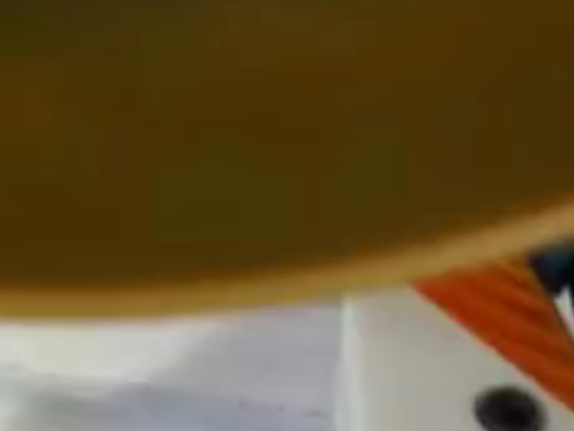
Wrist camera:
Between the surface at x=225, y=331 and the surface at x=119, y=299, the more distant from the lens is the surface at x=225, y=331.
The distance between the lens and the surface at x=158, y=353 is 0.230 m.
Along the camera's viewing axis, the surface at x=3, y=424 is 0.249 m out.
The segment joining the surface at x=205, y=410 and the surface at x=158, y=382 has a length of 0.016 m.
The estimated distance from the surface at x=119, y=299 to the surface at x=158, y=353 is 0.171 m.
